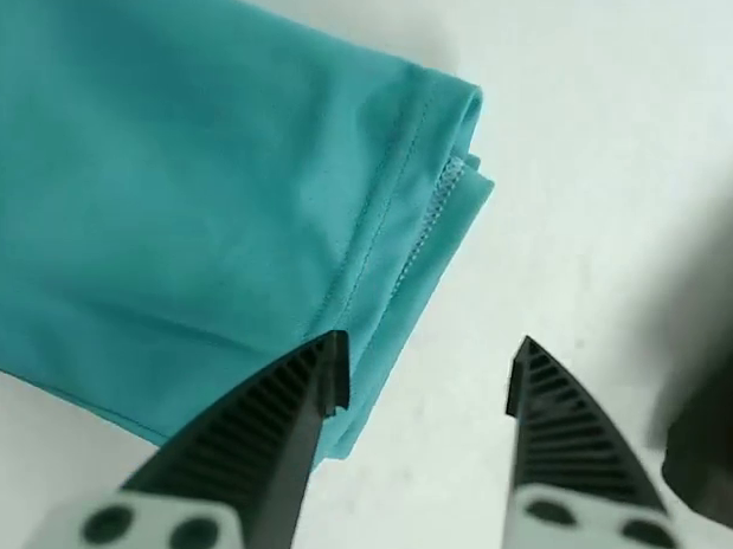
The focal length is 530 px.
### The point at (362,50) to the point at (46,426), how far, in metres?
0.195 m

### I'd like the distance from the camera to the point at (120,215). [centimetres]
18.8 cm

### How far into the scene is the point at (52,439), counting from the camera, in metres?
0.225 m

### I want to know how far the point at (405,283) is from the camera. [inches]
7.5 in

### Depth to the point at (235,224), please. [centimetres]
18.8 cm

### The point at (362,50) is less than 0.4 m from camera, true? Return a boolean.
true

